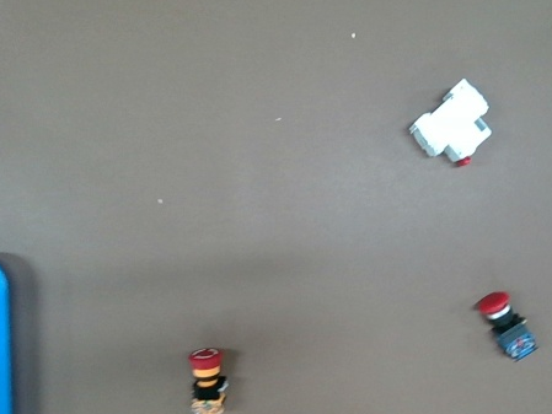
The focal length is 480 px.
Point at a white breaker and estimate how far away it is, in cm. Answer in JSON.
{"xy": [451, 122], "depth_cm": 51.9}
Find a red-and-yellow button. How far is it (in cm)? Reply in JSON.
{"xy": [207, 382], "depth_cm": 54.9}
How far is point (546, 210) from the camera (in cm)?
56.7
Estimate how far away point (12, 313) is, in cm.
55.9
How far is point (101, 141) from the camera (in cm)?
54.2
